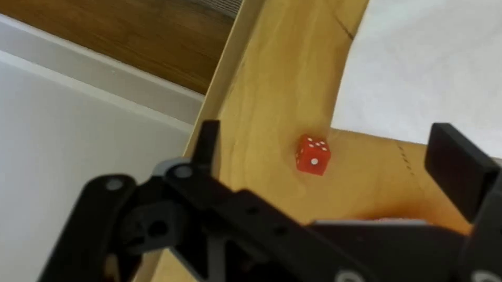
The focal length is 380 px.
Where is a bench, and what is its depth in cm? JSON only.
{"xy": [287, 67], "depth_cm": 20.6}
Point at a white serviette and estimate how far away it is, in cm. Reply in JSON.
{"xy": [463, 42], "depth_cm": 19.7}
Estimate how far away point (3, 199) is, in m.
0.67
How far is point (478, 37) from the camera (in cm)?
19.6
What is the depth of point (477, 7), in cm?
19.1
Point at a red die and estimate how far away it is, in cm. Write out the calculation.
Pixel: (313, 156)
Endpoints: (308, 173), (316, 137)
Span in the image = √((316 − 308)² + (173 − 137)²) = 37 px
Physical span ≈ 2.0 cm
Distance from the camera = focal length × physical span ÷ span in the image = 380 × 2.0 ÷ 37 = 20.5 cm
